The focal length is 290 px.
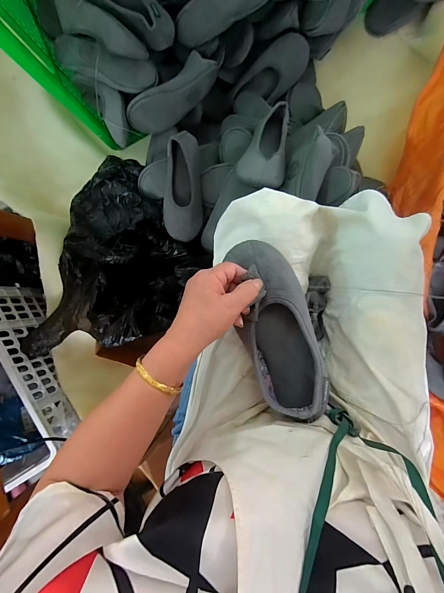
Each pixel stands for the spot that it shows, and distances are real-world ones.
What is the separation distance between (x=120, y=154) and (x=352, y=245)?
835 millimetres

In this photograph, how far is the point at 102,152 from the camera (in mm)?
884

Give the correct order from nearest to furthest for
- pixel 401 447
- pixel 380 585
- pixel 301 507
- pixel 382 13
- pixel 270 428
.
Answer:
1. pixel 380 585
2. pixel 301 507
3. pixel 270 428
4. pixel 401 447
5. pixel 382 13

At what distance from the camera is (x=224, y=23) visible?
0.648 m

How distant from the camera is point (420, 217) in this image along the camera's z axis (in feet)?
1.376

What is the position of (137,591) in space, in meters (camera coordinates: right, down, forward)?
(-0.045, 0.157, 0.153)

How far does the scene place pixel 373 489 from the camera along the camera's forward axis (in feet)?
0.799

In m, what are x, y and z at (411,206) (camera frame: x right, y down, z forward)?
(0.436, -0.206, 0.657)

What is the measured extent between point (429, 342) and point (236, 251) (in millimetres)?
641

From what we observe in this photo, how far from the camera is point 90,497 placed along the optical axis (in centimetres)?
26.3

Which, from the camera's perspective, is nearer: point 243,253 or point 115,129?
point 243,253

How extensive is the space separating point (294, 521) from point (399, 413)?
23.8 centimetres

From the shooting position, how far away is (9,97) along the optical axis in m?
0.938

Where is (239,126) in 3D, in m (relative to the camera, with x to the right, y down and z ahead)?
(0.042, -0.410, 0.692)

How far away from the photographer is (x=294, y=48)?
0.687 meters

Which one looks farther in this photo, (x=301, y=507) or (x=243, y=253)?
(x=243, y=253)

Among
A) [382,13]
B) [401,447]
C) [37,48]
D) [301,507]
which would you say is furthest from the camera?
[382,13]

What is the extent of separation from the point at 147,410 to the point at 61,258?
0.578m

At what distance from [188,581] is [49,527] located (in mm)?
129

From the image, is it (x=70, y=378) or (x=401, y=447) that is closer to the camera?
(x=401, y=447)

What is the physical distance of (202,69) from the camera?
64.4 centimetres

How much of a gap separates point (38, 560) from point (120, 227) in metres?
0.638

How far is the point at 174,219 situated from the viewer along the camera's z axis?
27.45 inches
